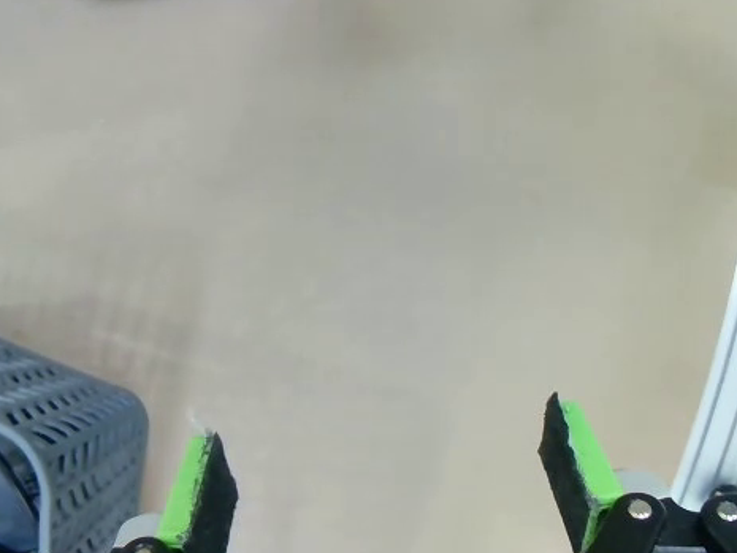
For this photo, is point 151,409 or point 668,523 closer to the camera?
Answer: It's point 668,523.
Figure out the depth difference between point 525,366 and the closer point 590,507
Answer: Approximately 20.5 centimeters.
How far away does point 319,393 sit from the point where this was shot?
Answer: Roughly 30.5 centimeters.
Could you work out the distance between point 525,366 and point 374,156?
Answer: 14.0 centimeters or so.
